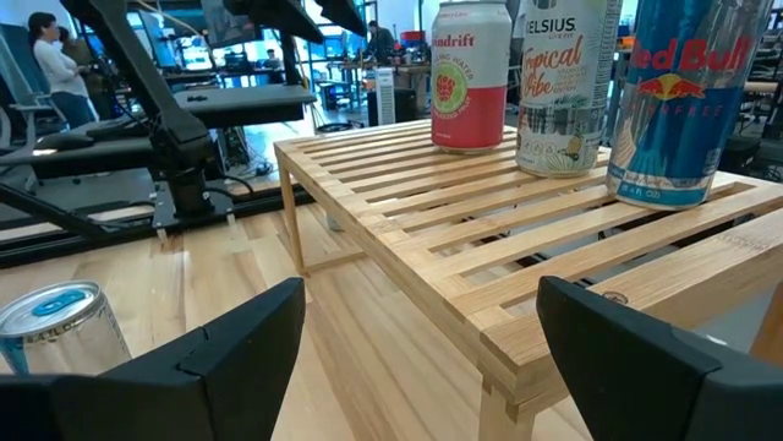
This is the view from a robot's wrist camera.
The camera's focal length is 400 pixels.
**Which way — right or left — should the gripper move to line up with the silver can at (61, 336)?
a. right
b. left**
b

**Getting the pale can at (569, 26) to the silver can at (61, 336) means moving it which way on screen, right or left?
a. left
b. right**
a

**In the camera image, is the pale can at (569, 26) up or down from the silver can at (61, 336)?
a. up
b. down**
a

